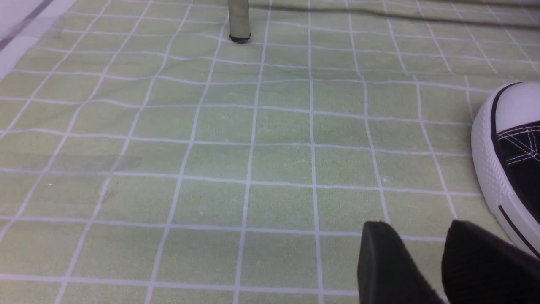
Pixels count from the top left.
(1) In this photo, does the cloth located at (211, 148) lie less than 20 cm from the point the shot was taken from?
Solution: no
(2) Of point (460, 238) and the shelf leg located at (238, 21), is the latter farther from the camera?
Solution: yes
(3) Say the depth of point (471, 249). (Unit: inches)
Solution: approximately 4.0 in
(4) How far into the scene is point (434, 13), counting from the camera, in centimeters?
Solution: approximately 47.1 cm
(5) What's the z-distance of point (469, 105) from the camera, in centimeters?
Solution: approximately 33.2 cm
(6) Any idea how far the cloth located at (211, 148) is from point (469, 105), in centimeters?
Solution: approximately 22.6 cm
